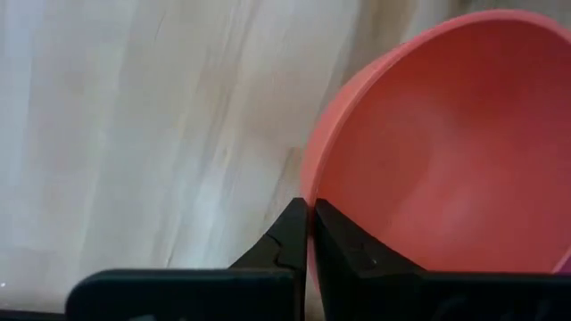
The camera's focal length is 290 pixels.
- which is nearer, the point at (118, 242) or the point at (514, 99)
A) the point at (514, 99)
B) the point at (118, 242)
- A
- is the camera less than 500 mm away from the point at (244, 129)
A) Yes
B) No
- A
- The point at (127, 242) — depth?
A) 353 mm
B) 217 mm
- B
